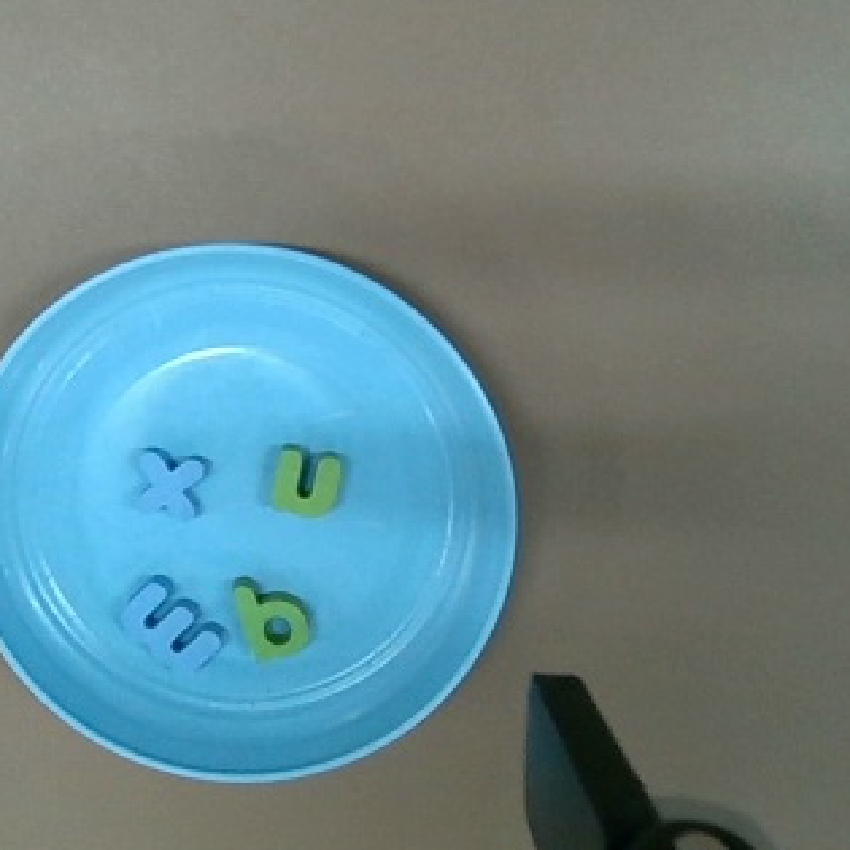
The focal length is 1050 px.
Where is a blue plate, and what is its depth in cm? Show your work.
Position in the image: (238, 500)
Edges: (236, 246), (236, 781)
Apparent size = 781 - 246 = 535 px
Physical size ≈ 19.9 cm
Distance from the camera = focal length × physical size / apparent size = 1050 × 19.9 / 535 = 39.1 cm
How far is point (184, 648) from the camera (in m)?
0.396
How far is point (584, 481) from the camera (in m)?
0.388
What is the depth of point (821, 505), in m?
0.385
